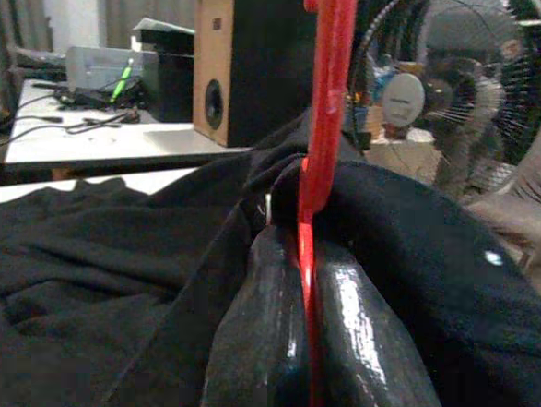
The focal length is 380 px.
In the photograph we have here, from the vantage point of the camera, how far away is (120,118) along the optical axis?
39.48 inches

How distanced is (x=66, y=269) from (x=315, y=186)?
25.6cm

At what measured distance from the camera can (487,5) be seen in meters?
0.607

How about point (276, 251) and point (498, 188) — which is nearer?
point (276, 251)

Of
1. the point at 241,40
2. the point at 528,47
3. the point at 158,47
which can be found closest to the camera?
the point at 528,47

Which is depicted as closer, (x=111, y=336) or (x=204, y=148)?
(x=111, y=336)

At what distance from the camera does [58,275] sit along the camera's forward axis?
26.6 cm

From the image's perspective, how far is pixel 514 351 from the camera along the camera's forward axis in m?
0.060

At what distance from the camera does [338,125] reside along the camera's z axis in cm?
7.3

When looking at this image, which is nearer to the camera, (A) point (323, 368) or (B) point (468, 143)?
(A) point (323, 368)

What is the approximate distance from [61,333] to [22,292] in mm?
54

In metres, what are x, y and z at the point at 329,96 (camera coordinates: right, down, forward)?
(0.011, -0.020, 0.069)

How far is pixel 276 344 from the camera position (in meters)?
0.057

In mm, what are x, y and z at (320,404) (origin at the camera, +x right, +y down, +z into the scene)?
(8, 33, 61)

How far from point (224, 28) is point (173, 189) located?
586 mm

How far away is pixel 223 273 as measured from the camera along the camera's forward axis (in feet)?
0.285

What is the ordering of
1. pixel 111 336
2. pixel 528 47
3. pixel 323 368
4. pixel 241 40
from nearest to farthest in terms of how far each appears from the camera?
pixel 323 368
pixel 111 336
pixel 528 47
pixel 241 40

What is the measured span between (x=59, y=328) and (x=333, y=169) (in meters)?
0.216

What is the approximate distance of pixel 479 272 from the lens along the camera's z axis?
7.0cm

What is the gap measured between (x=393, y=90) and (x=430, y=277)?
715 mm

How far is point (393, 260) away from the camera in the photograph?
0.072 meters

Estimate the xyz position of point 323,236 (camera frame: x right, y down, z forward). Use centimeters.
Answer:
(1.2, 0.7, 8.3)

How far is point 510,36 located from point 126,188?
0.626 m
